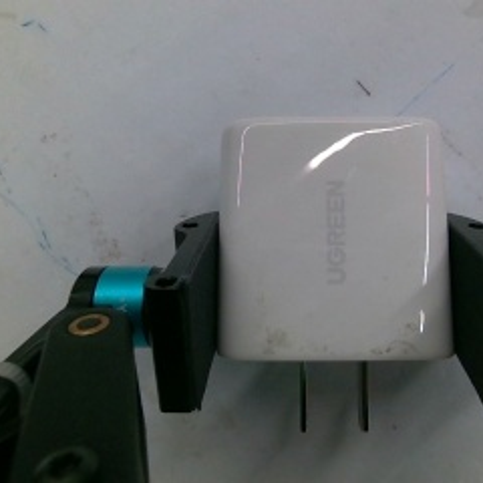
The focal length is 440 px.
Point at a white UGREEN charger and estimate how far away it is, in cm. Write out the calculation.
Position in the image: (335, 270)
Opposite edges: (336, 119), (336, 359)
Size in the image = 359 - 119 = 240 px
Physical size ≈ 4.2 cm
Distance = focal length × physical size / size in the image = 440 × 4.2 / 240 = 7.7 cm
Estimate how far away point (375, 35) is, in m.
0.121
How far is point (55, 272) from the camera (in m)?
0.113
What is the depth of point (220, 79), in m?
0.120
